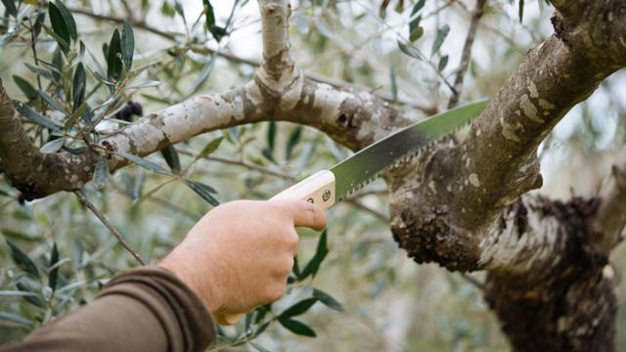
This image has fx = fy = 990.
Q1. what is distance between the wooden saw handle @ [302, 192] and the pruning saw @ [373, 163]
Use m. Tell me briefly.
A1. Between the wooden saw handle @ [302, 192] and the pruning saw @ [373, 163], the distance is 0.122 m.

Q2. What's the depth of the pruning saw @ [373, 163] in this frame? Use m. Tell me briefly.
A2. The range from the camera to the pruning saw @ [373, 163] is 0.936 m.

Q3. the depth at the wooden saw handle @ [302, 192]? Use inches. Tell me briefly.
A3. The camera sees the wooden saw handle @ [302, 192] at a depth of 33.0 in.

